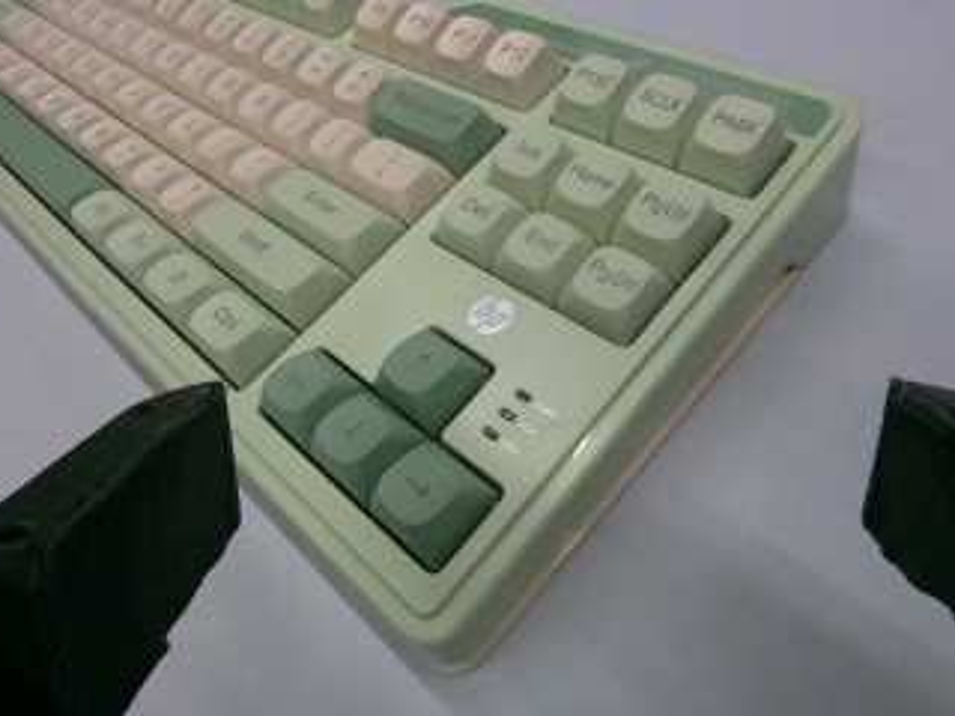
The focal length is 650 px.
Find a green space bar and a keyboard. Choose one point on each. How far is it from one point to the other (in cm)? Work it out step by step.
Green space bar: pixel (40, 159), depth ≈ 21.0 cm
Keyboard: pixel (452, 222), depth ≈ 15.1 cm
Gap across the image ≈ 14.2 cm
Depth gap = 21.0 − 15.1 = 5.9 cm
Straight-line distance = √(gap across the image² + depth gap²) = √(14.2² + 5.9²) = 15.4 cm
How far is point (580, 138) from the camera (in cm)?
16.1
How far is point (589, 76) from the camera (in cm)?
16.0
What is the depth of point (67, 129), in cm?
21.4
